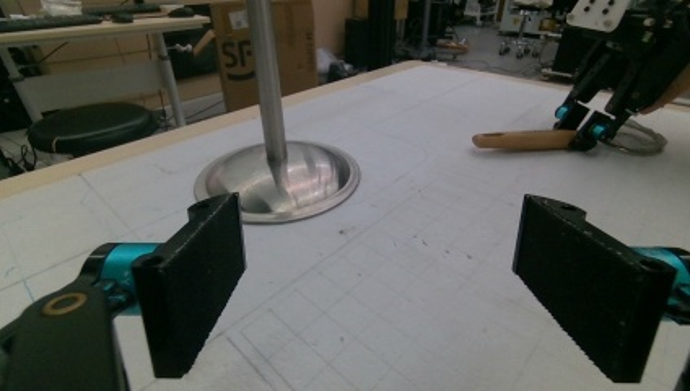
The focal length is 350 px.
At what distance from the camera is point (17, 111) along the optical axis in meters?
1.97

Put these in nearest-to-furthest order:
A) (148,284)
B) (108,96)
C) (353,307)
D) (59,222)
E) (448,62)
1. (148,284)
2. (353,307)
3. (59,222)
4. (108,96)
5. (448,62)

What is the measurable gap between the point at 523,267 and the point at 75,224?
312mm

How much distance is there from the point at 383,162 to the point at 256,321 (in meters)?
0.21

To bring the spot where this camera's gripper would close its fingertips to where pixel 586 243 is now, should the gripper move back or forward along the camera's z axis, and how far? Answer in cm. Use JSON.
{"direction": "back", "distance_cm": 3.8}

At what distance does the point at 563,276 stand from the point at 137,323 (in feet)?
0.68

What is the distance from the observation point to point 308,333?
0.624 feet

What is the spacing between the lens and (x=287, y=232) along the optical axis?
263mm

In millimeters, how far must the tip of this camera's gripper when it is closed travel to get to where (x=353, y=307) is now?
107

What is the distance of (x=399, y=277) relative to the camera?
224mm

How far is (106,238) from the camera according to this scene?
0.844ft

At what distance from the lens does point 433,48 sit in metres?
3.59

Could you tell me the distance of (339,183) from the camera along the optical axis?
31.1 cm

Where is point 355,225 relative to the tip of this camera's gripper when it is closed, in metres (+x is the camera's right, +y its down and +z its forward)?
(-0.002, 0.015, 0.155)

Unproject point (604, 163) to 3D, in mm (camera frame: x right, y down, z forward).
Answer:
(258, -32, 349)

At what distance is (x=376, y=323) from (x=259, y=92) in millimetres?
198

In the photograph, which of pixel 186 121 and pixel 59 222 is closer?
pixel 59 222

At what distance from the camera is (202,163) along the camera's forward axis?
355 mm

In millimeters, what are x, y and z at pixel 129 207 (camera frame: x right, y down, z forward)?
(-179, 10, 292)

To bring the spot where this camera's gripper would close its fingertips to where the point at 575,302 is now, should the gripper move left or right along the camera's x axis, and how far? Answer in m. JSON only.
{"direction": "right", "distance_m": 0.043}

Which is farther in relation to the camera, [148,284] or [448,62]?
[448,62]

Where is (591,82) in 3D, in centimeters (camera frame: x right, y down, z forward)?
(25.7, -11.8, 36.5)

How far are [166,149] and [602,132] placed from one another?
17.89 inches

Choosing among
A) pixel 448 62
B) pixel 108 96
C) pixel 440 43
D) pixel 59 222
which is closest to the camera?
pixel 59 222

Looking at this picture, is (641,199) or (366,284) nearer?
(366,284)

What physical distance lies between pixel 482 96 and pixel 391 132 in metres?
0.20

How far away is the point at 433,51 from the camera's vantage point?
3.51 metres
